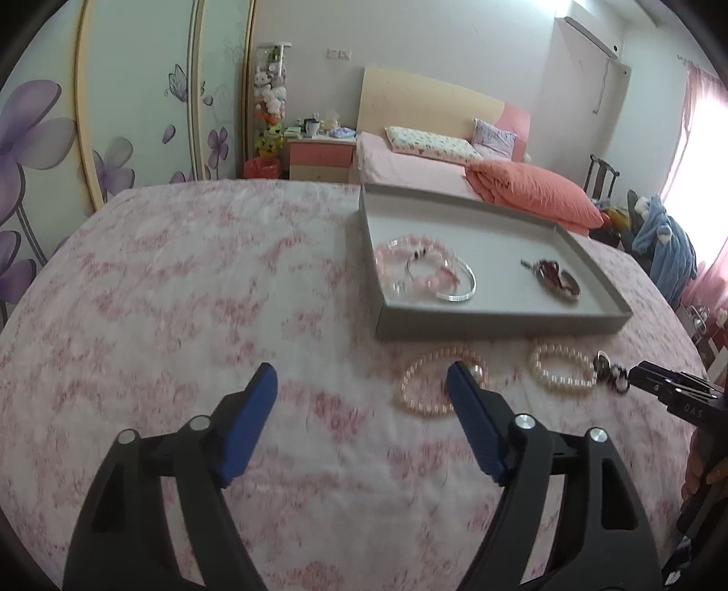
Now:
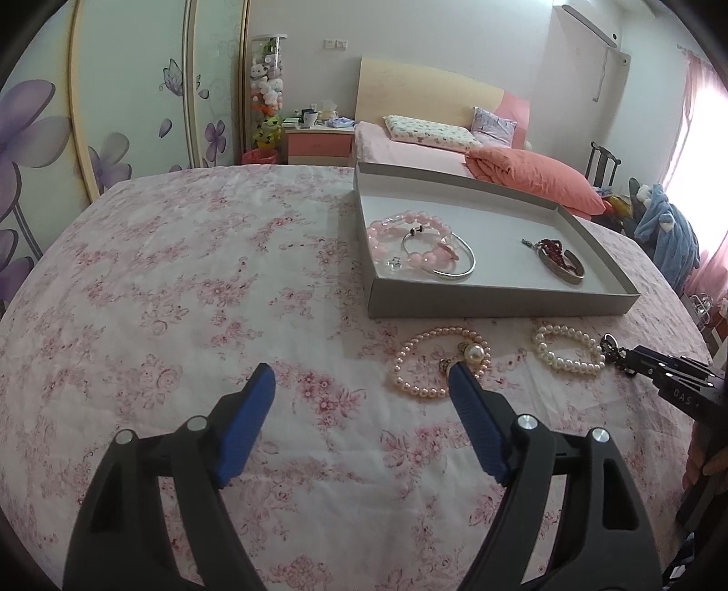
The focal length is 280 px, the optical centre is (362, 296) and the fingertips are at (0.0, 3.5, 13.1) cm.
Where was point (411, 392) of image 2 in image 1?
[416, 410]
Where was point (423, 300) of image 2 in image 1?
[427, 323]
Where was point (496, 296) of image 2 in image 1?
[494, 321]
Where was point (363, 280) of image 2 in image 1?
[370, 303]
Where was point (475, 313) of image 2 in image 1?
[474, 335]
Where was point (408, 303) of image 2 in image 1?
[413, 327]
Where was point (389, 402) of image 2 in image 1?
[396, 419]
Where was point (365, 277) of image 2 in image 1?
[372, 300]
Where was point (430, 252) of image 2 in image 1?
[433, 276]
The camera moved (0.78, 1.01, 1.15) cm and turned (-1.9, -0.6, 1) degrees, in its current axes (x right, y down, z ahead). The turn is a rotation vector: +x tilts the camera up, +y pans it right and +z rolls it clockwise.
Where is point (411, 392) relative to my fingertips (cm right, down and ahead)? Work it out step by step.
Match in image 1: (416, 410)
Lens distortion: small
Without the rotation = (416, 410) rotated by (1.9, 0.6, -1) degrees = (420, 399)
Parallax in x = 420 - 411 = 9 px, too small to triangulate
Depth ≈ 15.3 cm
Right of the camera ≈ 2.8 cm
Down from the camera ≈ 5.6 cm
Offset = (right, down, depth) - fingertips = (2.8, 5.6, 15.3) - (0.0, 3.5, 13.1) = (2.8, 2.1, 2.2) cm
Between the fingers? no
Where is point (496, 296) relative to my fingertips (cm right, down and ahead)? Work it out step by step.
Match in image 1: (494, 321)
Lens distortion: too large to triangulate
Depth ≈ 18.1 cm
Right of the camera ≈ 9.4 cm
Down from the camera ≈ 0.0 cm
Offset = (right, down, depth) - fingertips = (9.4, 0.0, 18.1) - (0.0, 3.5, 13.1) = (9.4, -3.5, 5.0) cm
Between the fingers? no
